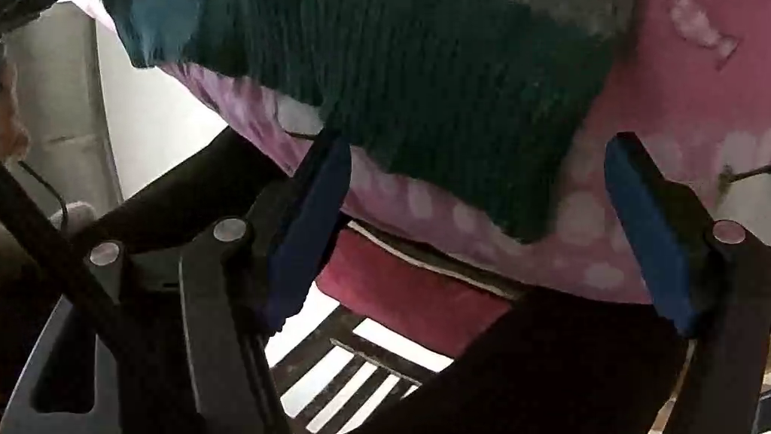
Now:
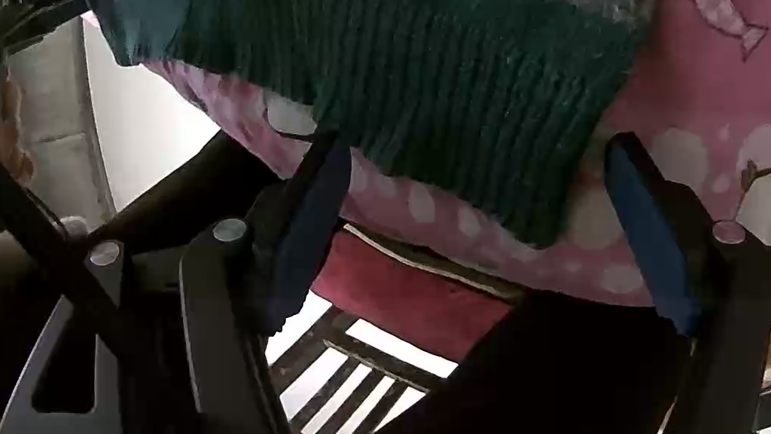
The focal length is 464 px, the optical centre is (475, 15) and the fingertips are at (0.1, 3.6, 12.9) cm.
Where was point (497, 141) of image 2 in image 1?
[486, 144]
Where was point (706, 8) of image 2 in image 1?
[681, 21]
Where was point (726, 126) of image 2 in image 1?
[702, 132]
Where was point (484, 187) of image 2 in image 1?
[475, 186]
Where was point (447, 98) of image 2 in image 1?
[441, 102]
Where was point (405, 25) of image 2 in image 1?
[402, 35]
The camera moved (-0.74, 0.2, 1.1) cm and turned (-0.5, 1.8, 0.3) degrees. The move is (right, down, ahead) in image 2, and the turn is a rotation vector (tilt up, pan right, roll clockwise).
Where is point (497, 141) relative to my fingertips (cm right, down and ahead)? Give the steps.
Match in image 1: (486, 144)
Lens distortion: small
With the camera's turn undone = (486, 144) rotated by (0.5, -1.8, -0.3) degrees = (472, 140)
Parallax in x = 472 − 497 = -25 px
Pixels from centre = 472 − 475 = -3 px
Depth = (focal length × move right − pixels from centre × move ahead) / parallax = (464 × (-0.74) − (-3) × 1.1) / (-25) = (-343.36 − (-3.3)) / (-25) = -340.06 / (-25) = 13.6 cm
Right of the camera = (x − centre x) × depth / focal length = (497 − 475) × 13.6 / 464 = 0.6 cm
Down from the camera = (y − centre y) × depth / focal length = (141 − 15) × 13.6 / 464 = 3.7 cm
Offset = (right, down, depth) − fingertips = (0.6, 3.7, 13.6) − (0.1, 3.6, 12.9) = (0.5, 0.1, 0.7) cm
Is that point where the fingertips would close? maybe
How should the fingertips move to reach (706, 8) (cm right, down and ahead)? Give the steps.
Match in image 1: (681, 21)
Lens distortion: too large to triangulate
Depth ≈ 11.4 cm
Right of the camera ≈ 6.2 cm
Down from the camera ≈ -0.2 cm
Offset = (right, down, depth) − fingertips = (6.2, -0.2, 11.4) − (0.1, 3.6, 12.9) = (6.1, -3.8, -1.5) cm
Is that point where the fingertips would close? no
